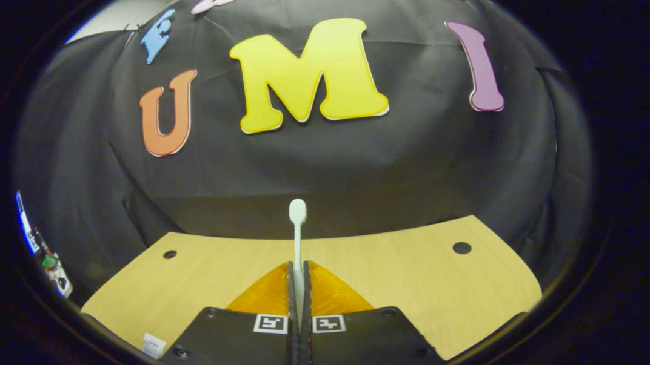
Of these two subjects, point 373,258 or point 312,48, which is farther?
point 373,258

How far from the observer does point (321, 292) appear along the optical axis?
0.097 meters

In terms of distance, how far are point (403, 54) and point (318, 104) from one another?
25.5cm

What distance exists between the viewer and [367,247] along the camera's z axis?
478 mm

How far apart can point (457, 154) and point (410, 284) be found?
1.173 ft

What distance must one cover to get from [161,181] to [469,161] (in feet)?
3.094

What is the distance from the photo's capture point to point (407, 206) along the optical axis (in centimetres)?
48.5

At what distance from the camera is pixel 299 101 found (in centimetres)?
39.5

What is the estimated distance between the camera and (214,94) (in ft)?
1.328

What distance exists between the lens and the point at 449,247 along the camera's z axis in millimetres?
406

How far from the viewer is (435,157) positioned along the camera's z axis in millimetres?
410

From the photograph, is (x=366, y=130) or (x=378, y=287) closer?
(x=378, y=287)

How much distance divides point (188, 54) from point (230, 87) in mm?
267

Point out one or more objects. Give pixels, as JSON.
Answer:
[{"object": "toothbrush", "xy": [296, 240]}]

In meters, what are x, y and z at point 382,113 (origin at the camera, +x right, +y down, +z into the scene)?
(0.128, -0.168, 0.385)

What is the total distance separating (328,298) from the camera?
90mm

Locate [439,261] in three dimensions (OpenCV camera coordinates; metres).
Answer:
(0.279, 0.212, 0.367)
